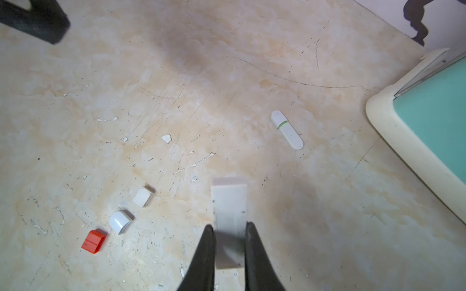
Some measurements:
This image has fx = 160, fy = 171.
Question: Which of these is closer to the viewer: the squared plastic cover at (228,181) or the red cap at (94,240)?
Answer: squared plastic cover

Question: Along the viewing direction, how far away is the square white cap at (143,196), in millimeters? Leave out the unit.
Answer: 193

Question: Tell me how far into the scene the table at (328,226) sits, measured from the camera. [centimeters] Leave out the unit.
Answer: 19.4

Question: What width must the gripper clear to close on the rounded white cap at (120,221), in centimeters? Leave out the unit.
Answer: 2.1

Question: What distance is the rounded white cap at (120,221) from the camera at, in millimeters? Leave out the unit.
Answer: 183

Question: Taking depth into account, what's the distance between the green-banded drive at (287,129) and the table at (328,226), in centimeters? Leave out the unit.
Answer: 12.0

